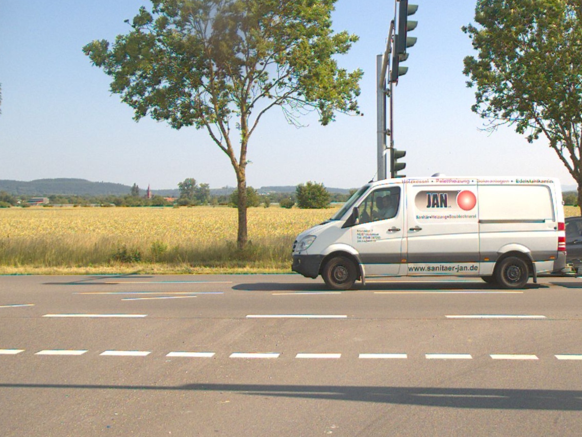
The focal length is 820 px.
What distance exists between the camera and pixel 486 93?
3255 centimetres

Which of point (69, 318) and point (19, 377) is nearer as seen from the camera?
point (19, 377)

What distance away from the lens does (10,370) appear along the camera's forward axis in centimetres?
824

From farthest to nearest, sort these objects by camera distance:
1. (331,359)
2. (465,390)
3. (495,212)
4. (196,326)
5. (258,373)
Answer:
(495,212) → (196,326) → (331,359) → (258,373) → (465,390)

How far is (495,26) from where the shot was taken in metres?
31.4

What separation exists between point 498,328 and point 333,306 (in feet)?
11.9

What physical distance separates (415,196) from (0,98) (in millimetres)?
24896

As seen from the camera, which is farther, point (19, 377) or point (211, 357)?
point (211, 357)

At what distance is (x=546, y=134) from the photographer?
111 feet

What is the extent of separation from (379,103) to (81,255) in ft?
49.7

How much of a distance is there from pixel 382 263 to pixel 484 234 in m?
2.23

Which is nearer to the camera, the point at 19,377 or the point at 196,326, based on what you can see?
the point at 19,377

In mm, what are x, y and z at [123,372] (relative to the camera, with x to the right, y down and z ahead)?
(-1574, 1385, 8026)

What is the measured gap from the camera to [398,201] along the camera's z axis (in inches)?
681

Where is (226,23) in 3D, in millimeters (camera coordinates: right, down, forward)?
(-2322, -6733, 30106)

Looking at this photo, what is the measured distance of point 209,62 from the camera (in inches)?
1251

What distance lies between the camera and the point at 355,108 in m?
34.4

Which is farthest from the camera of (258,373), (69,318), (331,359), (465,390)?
(69,318)

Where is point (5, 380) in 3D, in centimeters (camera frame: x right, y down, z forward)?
(-255, 139, 776)

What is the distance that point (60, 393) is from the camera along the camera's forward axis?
23.6 ft

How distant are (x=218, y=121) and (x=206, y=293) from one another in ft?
54.3

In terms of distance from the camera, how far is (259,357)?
8838 millimetres

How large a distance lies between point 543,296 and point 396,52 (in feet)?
21.3
